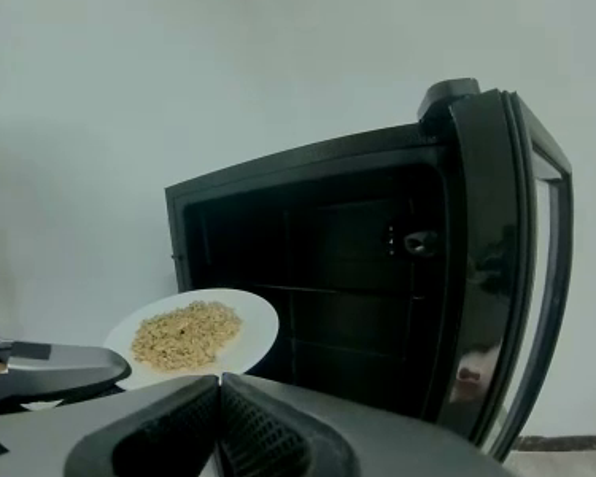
the camera and point x=180, y=277 less than 71 centimetres apart?
(A) Yes (B) No
Answer: A
Hey, which is nearer the camera, point x=77, y=191 or point x=181, y=46?
(A) point x=181, y=46 (B) point x=77, y=191
Answer: B
Which one's further back, point x=213, y=70 or point x=193, y=223?
(A) point x=213, y=70 (B) point x=193, y=223
Answer: A
Judging from the image, how far is point x=183, y=188 from point x=77, y=191?
(A) 54 centimetres (B) 110 centimetres (C) 26 centimetres
Answer: C
